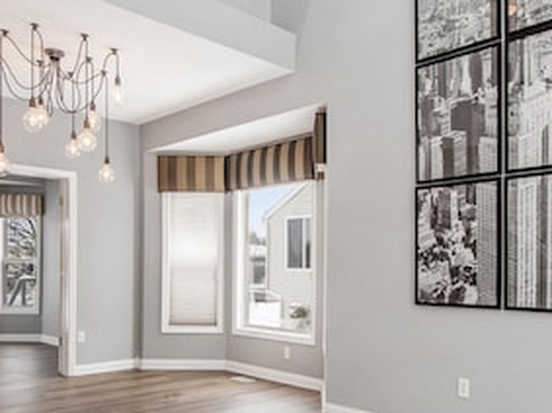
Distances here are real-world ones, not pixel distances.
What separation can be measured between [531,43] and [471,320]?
5.90ft

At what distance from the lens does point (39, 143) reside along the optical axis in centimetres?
642

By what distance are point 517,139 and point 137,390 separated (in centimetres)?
422

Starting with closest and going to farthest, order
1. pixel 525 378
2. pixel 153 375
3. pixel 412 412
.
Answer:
1. pixel 525 378
2. pixel 412 412
3. pixel 153 375

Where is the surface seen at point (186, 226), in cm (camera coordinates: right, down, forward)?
(-107, 28, 708)

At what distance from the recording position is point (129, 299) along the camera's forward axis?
6.95m

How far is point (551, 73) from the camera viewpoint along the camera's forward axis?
11.2 ft

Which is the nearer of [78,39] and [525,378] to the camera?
[525,378]

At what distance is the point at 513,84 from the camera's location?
360 cm

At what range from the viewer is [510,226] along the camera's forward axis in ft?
11.6

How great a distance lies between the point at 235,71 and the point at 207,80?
390 millimetres

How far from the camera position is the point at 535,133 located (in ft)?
11.3

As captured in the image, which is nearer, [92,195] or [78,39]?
[78,39]

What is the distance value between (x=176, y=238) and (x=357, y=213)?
3.19 m

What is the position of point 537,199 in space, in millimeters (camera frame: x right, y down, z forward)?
(1604, -36, 3394)

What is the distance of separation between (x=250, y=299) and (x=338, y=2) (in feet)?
11.5

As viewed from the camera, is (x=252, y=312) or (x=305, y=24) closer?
(x=305, y=24)

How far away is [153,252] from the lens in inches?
276

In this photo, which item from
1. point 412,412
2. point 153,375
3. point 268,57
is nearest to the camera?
point 412,412

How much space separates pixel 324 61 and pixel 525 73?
1769 mm

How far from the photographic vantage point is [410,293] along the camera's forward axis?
13.4 ft

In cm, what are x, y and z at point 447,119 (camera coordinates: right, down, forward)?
(119, -59, 392)

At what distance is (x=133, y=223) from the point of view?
7.08m
